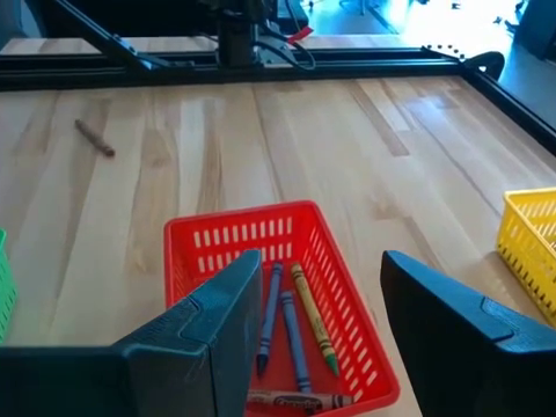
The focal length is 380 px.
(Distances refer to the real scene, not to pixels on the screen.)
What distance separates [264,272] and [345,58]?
446 millimetres

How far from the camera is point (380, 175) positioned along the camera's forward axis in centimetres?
40.6

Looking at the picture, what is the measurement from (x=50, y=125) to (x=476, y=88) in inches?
23.54

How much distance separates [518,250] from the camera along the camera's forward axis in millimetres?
295

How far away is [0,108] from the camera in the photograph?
483 mm

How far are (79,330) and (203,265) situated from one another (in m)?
0.10

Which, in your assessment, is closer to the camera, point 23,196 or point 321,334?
point 321,334

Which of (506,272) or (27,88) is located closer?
(506,272)

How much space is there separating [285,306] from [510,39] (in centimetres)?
380.7

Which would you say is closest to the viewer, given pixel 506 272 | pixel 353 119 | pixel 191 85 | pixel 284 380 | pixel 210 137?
pixel 284 380

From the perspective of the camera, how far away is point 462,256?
1.070ft

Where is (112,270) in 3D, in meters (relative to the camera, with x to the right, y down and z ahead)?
(-0.132, 0.050, 0.307)

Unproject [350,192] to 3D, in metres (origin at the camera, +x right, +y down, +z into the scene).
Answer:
(0.074, -0.016, 0.383)

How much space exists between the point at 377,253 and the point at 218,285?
0.27 m

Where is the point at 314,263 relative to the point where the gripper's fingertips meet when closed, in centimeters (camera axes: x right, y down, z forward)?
(1.2, 2.3, 17.6)

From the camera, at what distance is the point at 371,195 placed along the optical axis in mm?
381

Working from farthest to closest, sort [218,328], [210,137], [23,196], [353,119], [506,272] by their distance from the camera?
1. [353,119]
2. [210,137]
3. [23,196]
4. [506,272]
5. [218,328]

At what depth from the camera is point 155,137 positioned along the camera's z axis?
44.7 centimetres

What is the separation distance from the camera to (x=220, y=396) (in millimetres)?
64

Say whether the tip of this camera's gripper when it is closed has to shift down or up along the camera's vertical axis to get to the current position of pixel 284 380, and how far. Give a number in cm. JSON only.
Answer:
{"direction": "down", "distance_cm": 9.3}

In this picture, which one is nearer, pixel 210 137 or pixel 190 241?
pixel 190 241

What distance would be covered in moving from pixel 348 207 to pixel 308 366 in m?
0.17

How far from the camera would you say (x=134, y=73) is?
0.53 m

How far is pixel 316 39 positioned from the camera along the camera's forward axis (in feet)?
2.26

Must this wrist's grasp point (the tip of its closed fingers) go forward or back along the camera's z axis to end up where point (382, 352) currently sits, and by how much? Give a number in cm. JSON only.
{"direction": "forward", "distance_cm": 9.3}

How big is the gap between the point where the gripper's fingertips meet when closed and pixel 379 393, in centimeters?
12.6

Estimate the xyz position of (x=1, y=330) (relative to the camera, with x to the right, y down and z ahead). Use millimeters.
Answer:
(-183, 81, 257)
